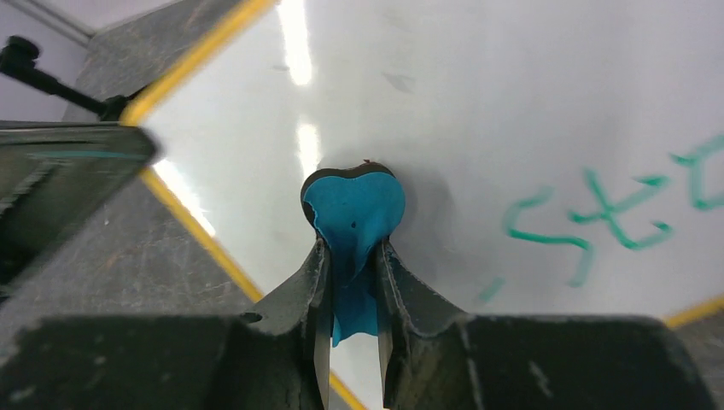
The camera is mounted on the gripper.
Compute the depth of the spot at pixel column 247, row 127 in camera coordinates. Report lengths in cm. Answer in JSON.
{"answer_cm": 14.3}
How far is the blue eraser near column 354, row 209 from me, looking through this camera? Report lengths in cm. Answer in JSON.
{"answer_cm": 13.1}
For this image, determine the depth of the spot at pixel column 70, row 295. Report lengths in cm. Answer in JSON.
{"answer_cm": 44.1}
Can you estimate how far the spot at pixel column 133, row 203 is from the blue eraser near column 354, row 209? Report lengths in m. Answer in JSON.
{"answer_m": 0.399}
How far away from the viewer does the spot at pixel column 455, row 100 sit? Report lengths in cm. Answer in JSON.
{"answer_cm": 13.7}
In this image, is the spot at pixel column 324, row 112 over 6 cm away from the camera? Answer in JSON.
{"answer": true}
